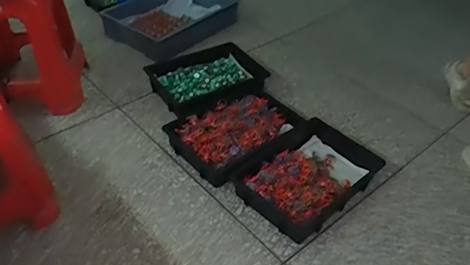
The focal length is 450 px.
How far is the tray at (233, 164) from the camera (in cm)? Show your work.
Endpoints: (187, 162), (273, 96)
Actual size: about 35.2 cm
Apparent size = sqrt((273 - 187)^2 + (162 - 96)^2) = 108 px
Distance from the camera = focal length * actual size / apparent size = 450 * 35.2 / 108 = 146.7 cm
